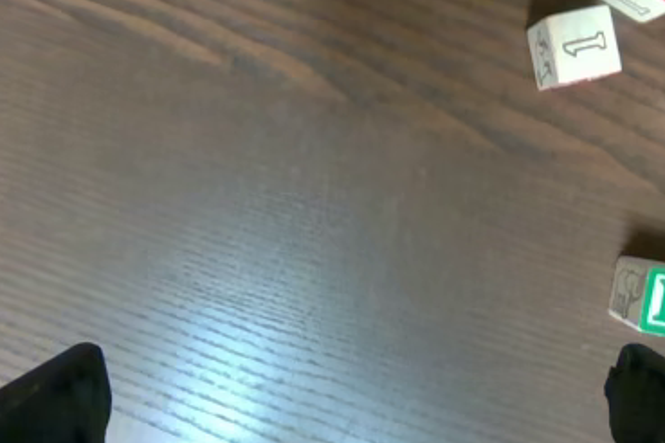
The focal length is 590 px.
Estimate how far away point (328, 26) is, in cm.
28.3
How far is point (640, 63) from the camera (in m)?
0.29
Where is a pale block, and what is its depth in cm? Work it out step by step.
Location: (575, 47)
Edge pixels: (530, 57), (614, 37)
Span in pixels = sqrt((614 - 530)**2 + (57 - 37)**2) = 86 px
Real span ~ 3.7 cm
Distance = focal length * real span / span in pixels = 590 * 3.7 / 86 = 25.4 cm
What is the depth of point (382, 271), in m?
0.29
